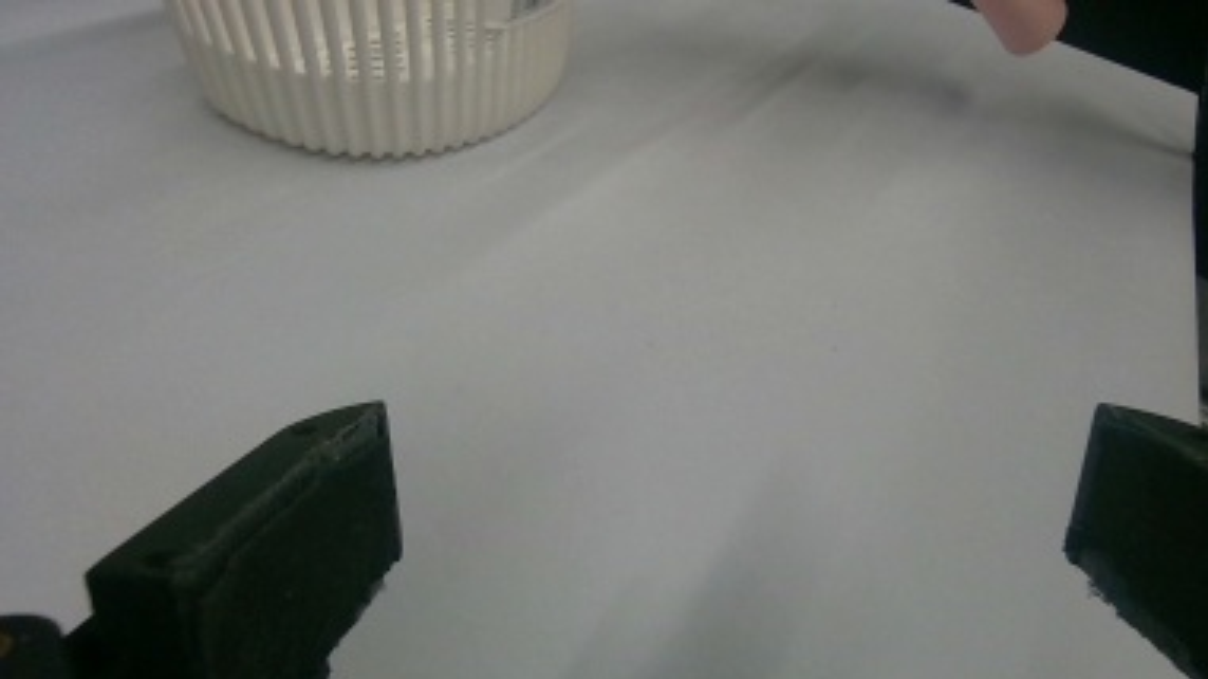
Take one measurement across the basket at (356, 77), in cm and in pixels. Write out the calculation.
Real size ~ 12.7 cm
Edges: (198, 79), (559, 79)
Apparent size = 559 - 198 = 361 px
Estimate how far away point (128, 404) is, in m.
0.17
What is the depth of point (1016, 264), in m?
0.29
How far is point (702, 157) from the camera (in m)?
0.29
